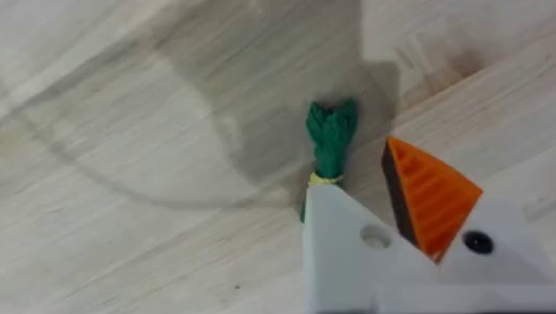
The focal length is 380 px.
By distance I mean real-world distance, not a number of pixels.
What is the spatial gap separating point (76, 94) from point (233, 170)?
0.115 m

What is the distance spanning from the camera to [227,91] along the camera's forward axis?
26.0cm

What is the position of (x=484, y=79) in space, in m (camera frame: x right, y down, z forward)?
(0.146, -0.054, 0.267)

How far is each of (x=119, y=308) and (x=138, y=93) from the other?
184 millimetres

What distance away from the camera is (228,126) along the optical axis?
0.270 metres

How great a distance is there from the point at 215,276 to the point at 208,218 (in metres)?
0.055

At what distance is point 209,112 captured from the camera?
10.45 inches

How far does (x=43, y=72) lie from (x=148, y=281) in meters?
0.174

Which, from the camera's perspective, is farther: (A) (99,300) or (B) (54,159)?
(A) (99,300)

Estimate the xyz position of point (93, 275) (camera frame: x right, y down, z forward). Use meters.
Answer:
(-0.147, 0.094, 0.310)

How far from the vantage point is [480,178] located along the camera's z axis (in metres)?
0.297

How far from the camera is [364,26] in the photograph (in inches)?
9.77

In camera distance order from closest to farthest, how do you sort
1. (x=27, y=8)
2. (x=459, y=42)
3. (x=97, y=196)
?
1. (x=27, y=8)
2. (x=459, y=42)
3. (x=97, y=196)

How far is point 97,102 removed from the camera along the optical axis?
25.8 cm

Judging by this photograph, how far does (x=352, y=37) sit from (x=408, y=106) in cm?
6.4

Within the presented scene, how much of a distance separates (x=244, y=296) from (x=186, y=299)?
0.158ft

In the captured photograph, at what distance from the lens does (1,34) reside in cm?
23.8

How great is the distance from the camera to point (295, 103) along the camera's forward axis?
266 mm

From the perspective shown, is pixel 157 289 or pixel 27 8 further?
pixel 157 289

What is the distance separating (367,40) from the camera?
252mm

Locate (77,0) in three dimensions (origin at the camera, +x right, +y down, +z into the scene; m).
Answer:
(-0.120, -0.093, 0.233)

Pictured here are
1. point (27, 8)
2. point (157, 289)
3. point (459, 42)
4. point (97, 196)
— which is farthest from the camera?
point (157, 289)

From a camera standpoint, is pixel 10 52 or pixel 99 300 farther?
pixel 99 300
